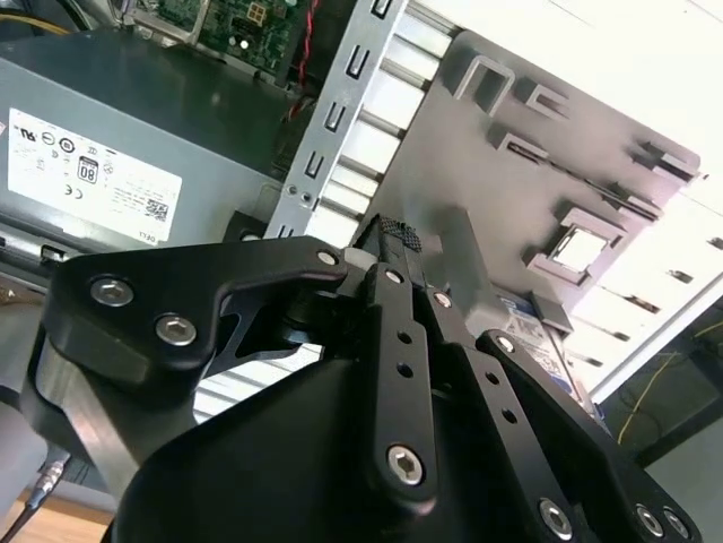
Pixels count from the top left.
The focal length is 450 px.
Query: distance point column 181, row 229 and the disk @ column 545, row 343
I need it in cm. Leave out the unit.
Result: 28.7
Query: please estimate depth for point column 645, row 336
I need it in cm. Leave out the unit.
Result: 44.6
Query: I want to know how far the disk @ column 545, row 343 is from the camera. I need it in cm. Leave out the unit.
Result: 36.0
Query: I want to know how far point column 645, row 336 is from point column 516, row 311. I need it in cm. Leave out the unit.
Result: 16.9
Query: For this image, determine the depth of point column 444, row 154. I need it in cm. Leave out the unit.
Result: 35.0
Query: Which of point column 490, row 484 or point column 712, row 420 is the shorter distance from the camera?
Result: point column 490, row 484
